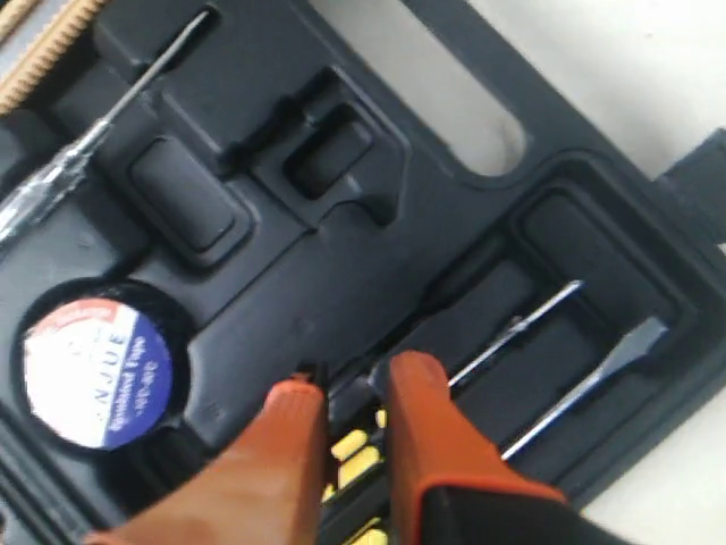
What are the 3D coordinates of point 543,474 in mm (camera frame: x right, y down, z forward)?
(60, 74, 185)

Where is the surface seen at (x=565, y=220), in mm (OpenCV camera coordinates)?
(66, -9, 181)

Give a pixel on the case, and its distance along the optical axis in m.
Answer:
[342, 260], 0.185 m

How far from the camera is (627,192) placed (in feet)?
0.56

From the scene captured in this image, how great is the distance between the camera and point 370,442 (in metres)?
0.19

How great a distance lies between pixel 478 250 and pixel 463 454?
11.1 centimetres

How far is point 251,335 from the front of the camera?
0.19 metres

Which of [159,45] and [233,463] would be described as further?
[159,45]

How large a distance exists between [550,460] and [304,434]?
0.425 feet

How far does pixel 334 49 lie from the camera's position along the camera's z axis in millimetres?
183

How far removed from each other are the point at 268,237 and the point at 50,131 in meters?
0.09

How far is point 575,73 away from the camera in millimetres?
196

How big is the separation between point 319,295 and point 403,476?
96 millimetres

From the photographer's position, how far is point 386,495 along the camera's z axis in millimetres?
190

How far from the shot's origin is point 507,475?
7.5 cm

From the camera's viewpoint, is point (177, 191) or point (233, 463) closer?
point (233, 463)

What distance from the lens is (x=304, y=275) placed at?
0.612ft
